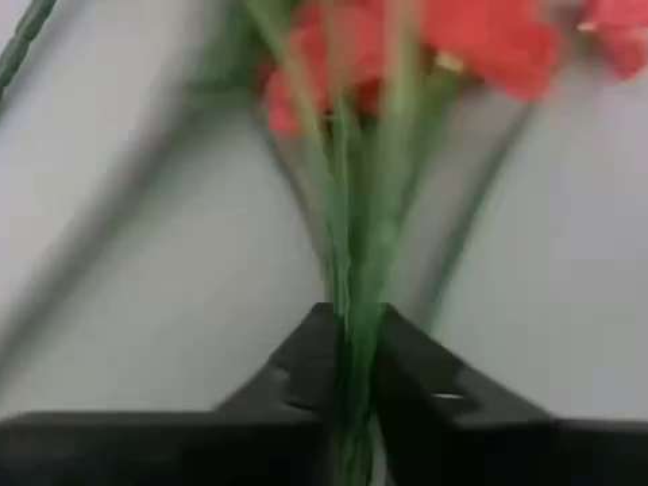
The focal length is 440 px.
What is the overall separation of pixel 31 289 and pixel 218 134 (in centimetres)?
5.9

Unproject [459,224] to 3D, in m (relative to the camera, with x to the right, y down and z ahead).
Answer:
(0.033, -0.004, 0.107)

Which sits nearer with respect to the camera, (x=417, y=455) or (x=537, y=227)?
(x=417, y=455)

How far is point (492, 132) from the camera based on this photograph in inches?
4.47

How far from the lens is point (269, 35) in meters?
0.108

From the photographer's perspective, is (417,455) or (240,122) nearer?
(417,455)

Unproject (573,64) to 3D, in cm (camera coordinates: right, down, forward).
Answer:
(7.1, -5.1, 12.6)

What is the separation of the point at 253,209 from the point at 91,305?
0.046 metres

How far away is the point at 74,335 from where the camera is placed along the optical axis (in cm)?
10.2

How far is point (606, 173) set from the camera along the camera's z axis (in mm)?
119

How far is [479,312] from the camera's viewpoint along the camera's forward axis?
10.4 centimetres

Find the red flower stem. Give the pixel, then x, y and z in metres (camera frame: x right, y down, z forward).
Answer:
(366,243), at (0.009, 0.000, 0.098)

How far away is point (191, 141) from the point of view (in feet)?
0.357

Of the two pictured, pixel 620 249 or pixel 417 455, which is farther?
pixel 620 249

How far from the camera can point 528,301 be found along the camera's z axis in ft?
0.359

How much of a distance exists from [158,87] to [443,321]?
3.72 inches

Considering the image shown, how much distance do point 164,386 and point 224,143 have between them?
0.060 metres

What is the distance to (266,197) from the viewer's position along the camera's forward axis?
106 millimetres
